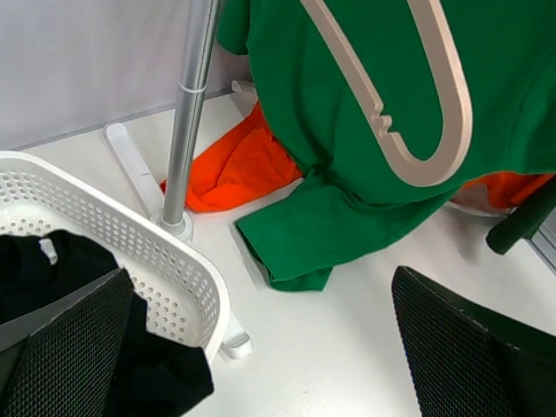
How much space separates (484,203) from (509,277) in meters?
0.115

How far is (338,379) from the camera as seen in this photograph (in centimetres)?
52.5

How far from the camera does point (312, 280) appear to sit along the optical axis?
0.573 meters

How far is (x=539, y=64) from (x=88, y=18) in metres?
0.477

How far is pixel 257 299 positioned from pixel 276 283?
0.032 m

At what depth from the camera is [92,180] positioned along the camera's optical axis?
0.602 metres

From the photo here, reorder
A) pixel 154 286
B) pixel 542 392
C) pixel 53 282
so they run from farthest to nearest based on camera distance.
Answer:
1. pixel 154 286
2. pixel 53 282
3. pixel 542 392

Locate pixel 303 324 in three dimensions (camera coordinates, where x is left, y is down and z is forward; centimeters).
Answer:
(-3.1, 14.5, 55.4)

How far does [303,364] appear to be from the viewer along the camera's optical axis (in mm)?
526

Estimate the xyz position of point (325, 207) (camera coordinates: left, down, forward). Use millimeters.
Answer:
(-63, 0, 603)

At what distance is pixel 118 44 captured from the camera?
0.577 meters

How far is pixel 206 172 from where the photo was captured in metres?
0.635

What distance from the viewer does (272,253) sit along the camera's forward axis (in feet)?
1.855

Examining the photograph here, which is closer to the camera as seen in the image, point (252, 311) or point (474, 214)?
point (252, 311)

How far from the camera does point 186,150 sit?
44.4 centimetres

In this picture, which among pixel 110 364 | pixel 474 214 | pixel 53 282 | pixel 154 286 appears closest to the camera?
pixel 110 364

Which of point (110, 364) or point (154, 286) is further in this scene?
point (154, 286)

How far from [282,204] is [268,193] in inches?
1.78

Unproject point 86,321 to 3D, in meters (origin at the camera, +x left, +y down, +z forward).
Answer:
(0.049, 0.029, 0.111)

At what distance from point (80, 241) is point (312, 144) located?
0.324 m

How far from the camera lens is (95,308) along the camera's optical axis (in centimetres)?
11.7

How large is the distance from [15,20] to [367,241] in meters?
0.482

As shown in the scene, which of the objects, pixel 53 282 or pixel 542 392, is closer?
pixel 542 392
